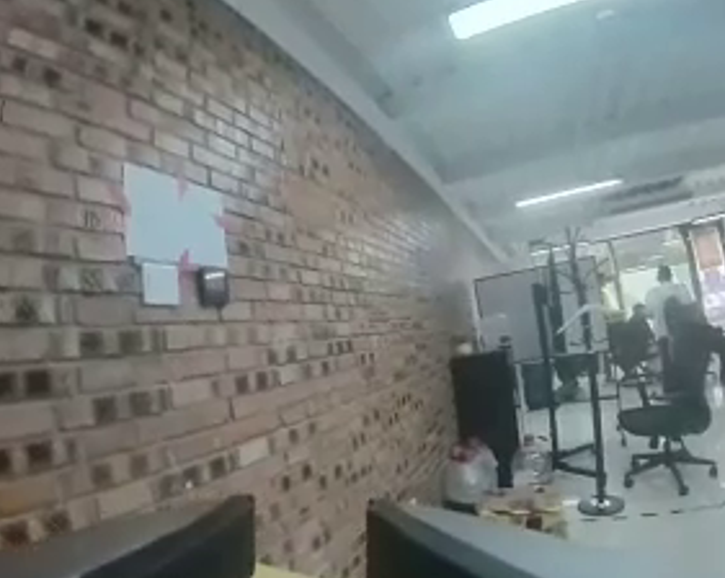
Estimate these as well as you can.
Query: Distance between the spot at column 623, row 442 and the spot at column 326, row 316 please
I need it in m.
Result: roughly 3.02m
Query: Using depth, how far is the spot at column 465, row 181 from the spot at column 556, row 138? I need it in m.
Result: roughly 0.98m
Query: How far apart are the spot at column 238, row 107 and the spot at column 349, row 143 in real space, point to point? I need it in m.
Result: roughly 0.83m
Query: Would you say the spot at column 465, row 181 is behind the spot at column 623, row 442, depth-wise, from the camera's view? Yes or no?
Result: yes
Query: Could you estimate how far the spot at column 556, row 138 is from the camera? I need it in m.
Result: roughly 3.50m
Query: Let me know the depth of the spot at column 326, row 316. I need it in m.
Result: roughly 1.36m
